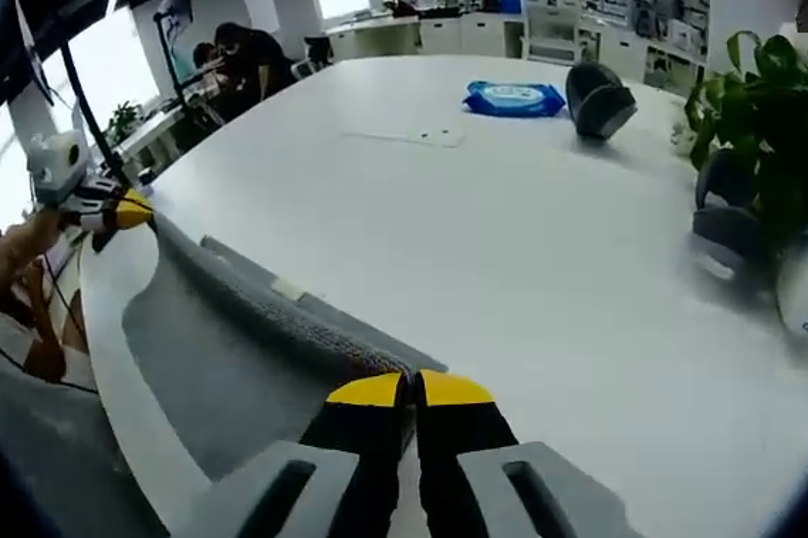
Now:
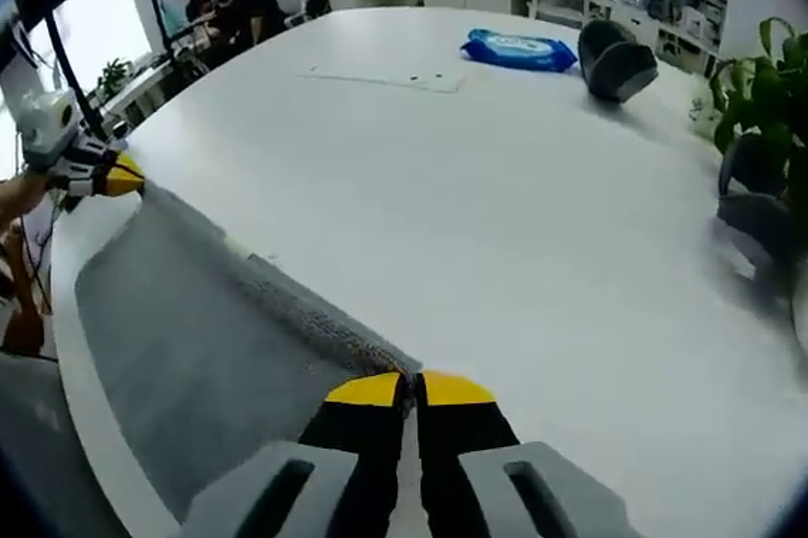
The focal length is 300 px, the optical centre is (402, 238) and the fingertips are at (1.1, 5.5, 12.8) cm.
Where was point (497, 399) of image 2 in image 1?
[496, 399]
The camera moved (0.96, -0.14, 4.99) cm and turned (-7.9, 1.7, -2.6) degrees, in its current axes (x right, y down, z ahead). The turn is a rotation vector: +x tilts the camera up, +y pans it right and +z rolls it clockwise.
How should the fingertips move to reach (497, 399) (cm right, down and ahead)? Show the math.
In image 1: (496, 399)
Lens distortion: too large to triangulate
Depth ~ 13.3 cm
Right of the camera ~ 4.9 cm
Down from the camera ~ 8.3 cm
Offset = (right, down, depth) - fingertips = (4.9, 8.3, 13.3) - (1.1, 5.5, 12.8) = (3.8, 2.8, 0.5) cm
Between the fingers? no
